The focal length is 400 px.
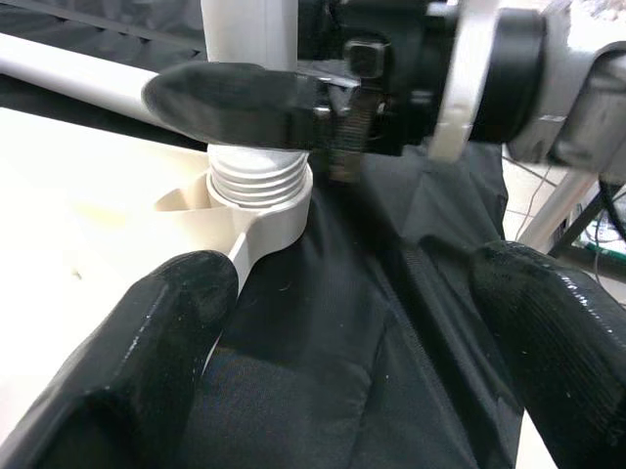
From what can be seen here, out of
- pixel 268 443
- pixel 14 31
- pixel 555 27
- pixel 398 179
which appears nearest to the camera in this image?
pixel 555 27

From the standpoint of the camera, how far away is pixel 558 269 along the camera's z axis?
0.075 meters

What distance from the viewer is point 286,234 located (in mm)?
211

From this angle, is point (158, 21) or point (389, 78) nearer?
point (389, 78)

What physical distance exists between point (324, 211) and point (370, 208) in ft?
0.098

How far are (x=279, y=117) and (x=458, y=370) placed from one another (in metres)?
0.146

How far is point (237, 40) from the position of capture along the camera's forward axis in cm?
13.5

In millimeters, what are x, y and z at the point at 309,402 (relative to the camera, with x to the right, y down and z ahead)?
(-3, 76, 179)

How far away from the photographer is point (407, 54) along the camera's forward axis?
0.399 feet

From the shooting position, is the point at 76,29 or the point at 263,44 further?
the point at 76,29

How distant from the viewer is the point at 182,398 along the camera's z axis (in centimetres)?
7.0

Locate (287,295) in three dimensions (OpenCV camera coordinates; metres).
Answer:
(-0.016, 0.033, 0.212)

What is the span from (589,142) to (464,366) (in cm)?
11.7

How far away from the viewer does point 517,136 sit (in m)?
0.137

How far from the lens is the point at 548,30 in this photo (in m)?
0.121

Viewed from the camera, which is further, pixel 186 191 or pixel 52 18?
pixel 52 18

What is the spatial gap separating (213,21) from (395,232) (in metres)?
0.157

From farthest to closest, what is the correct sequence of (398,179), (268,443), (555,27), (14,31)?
1. (14,31)
2. (398,179)
3. (268,443)
4. (555,27)

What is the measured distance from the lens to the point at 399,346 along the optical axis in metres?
0.204

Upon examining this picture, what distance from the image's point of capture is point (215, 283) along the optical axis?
0.088m

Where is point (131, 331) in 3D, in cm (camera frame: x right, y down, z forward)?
(-2.9, 1.5, 6.2)
